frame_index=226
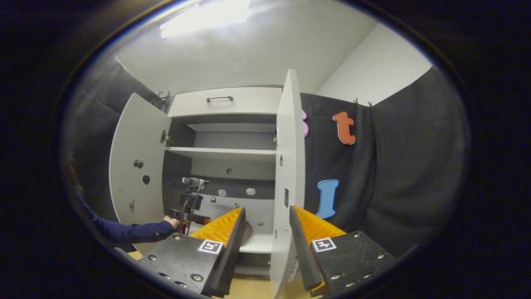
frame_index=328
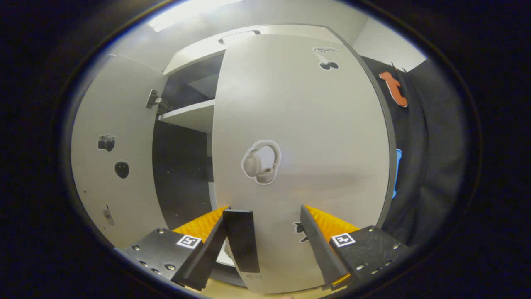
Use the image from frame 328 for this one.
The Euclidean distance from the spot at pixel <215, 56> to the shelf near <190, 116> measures 19 centimeters.
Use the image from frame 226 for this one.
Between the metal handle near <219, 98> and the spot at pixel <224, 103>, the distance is 4 centimeters.
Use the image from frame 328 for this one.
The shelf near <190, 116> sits 28 centimeters from the camera.
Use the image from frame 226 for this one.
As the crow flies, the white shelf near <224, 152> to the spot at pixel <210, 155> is 14 centimeters.
